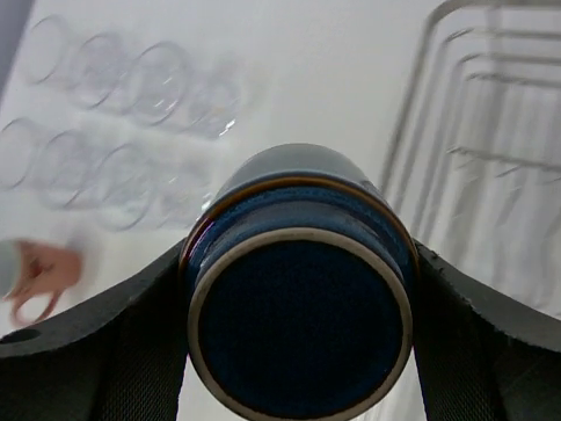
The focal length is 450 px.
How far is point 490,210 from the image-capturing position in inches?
13.82

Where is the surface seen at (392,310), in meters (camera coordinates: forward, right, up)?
(0.102, 0.025, -0.022)

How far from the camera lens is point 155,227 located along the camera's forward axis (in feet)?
1.756

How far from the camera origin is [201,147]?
1.699 feet

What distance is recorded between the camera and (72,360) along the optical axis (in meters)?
0.070

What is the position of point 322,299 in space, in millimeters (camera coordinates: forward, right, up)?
(101, 10, -20)

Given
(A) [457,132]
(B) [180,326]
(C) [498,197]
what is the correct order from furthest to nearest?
(A) [457,132]
(C) [498,197]
(B) [180,326]

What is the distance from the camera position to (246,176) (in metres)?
0.125

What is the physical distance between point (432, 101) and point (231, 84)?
23.0 centimetres

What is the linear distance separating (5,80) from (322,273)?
0.849 metres

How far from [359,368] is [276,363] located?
0.064ft

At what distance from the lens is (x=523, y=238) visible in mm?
336

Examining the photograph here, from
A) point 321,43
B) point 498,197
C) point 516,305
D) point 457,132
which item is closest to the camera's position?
point 516,305

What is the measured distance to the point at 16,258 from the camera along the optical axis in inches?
20.51

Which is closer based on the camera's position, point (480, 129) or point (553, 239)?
point (553, 239)

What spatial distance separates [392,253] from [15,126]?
30.25 inches

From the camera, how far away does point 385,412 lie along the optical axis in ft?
1.229

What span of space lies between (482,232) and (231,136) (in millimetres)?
277

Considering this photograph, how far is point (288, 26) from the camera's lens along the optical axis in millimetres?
479

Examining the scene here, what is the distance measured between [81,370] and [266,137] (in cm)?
41.3

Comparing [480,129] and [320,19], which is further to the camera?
[320,19]

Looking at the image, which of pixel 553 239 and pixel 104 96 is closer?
pixel 553 239

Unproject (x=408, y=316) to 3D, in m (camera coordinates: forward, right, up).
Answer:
(0.102, 0.029, -0.024)
